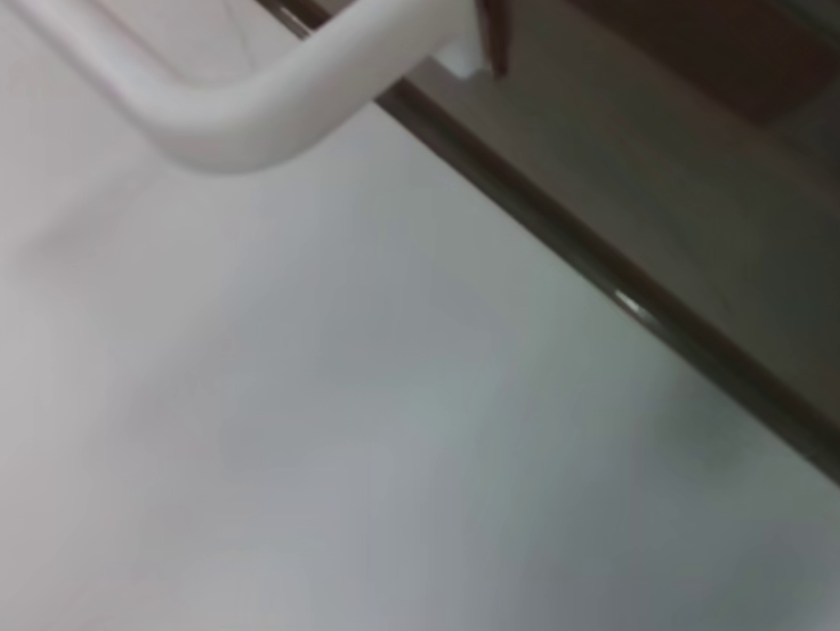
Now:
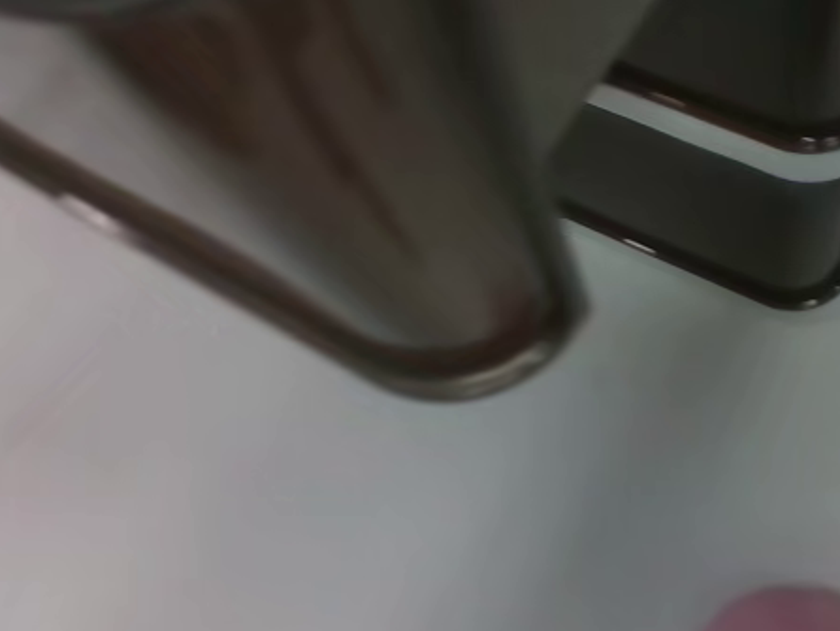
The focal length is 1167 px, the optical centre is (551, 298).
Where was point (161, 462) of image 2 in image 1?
[398, 519]
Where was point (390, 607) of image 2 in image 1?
out of view
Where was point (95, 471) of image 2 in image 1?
[330, 514]
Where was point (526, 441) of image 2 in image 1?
[764, 580]
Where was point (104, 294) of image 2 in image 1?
[366, 336]
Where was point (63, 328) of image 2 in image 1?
[319, 361]
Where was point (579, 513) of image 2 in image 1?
out of view
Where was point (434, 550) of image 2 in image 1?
out of view
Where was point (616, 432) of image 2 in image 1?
out of view
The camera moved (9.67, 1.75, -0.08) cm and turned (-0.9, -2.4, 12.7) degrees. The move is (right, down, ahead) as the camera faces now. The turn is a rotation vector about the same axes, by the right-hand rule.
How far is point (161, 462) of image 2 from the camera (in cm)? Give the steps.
Match in image 1: (398, 519)
Lens distortion: small
With the camera's turn undone = (398, 519) rotated by (0.9, 2.4, -12.7) degrees = (497, 522)
Shift in x = 497 - 161 = 336 px
Pixels from centre = 497 - 551 = -54 px
Depth = (focal length * move right - pixels from centre * move ahead) / shift = (1167 * 9.67 - (-54) * (-0.08)) / 336 = (11284.89 - 4.32) / 336 = 11280.57 / 336 = 33.6 cm
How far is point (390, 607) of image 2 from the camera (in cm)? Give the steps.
Match in image 1: out of view, so can't triangulate
Depth by eye ~ 32.3 cm
